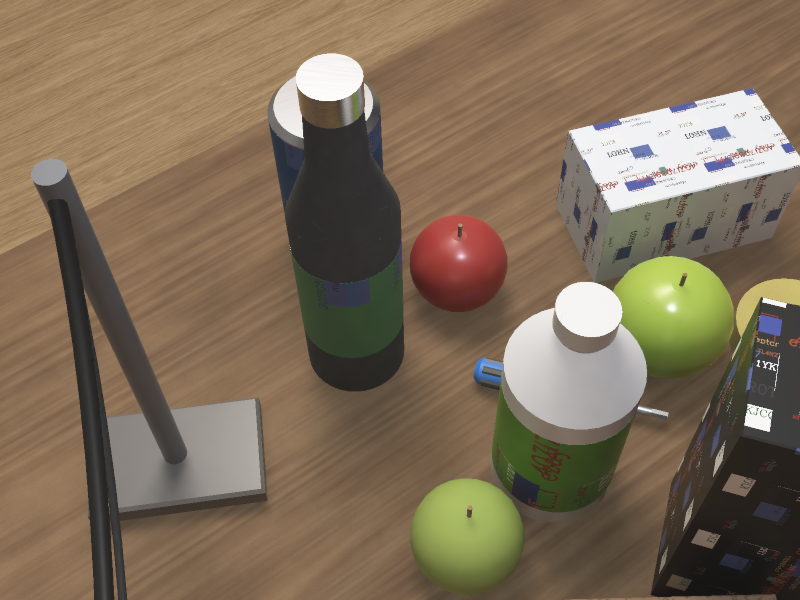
| the bottle at [345, 234] camera depth (centimetres) | 50.7 |
| camera depth of point [497, 440] (centimetres) | 55.5 |
| point [716, 62] distance from viewpoint (centimetres) | 78.5 |
| nearer item, point [385, 224] vs the box at [675, 182] | point [385, 224] |
| deeper object, point [627, 482] vs point [174, 99] | point [174, 99] |
